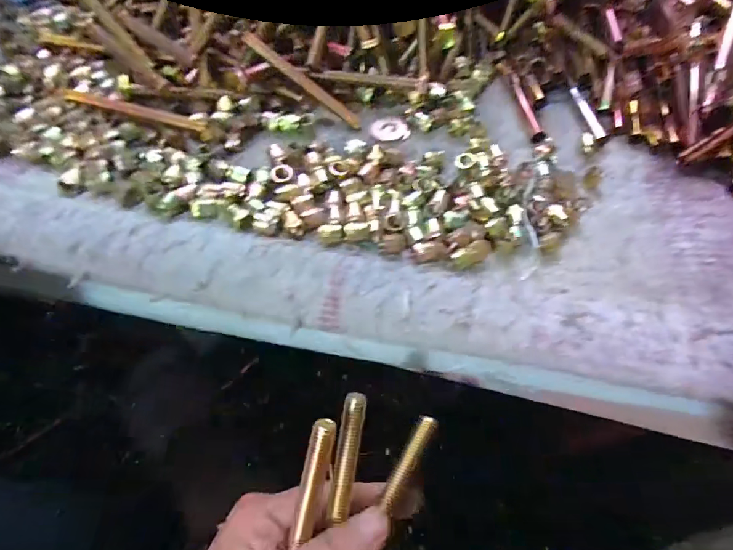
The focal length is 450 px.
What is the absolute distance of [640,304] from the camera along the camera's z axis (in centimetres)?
25.1

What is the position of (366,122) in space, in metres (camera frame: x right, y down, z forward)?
(0.000, -0.111, 0.326)

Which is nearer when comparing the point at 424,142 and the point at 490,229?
the point at 490,229

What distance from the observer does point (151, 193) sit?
10.45 inches

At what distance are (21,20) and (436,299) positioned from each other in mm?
388

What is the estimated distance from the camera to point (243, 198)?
0.878 ft

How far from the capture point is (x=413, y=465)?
214 millimetres

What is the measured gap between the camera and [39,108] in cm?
29.7

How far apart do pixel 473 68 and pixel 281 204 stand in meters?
0.205

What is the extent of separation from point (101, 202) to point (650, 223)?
13.48 inches

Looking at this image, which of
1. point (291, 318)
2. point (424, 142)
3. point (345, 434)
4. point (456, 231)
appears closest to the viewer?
point (345, 434)

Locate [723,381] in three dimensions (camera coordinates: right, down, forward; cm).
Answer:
(18.2, 5.4, 22.6)

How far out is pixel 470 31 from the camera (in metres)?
0.362

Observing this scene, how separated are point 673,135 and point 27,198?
42.9cm

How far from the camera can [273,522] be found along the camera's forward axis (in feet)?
0.621

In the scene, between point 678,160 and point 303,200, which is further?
point 678,160

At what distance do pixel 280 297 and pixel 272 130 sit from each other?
0.432 ft

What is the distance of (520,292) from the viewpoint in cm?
25.0

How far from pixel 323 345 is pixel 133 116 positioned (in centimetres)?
19.9

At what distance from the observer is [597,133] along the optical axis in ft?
1.057

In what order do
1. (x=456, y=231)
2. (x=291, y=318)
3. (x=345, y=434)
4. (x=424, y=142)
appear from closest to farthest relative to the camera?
(x=345, y=434)
(x=291, y=318)
(x=456, y=231)
(x=424, y=142)

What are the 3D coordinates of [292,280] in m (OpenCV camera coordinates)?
(-0.041, 0.003, 0.248)

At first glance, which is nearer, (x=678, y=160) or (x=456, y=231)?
(x=456, y=231)
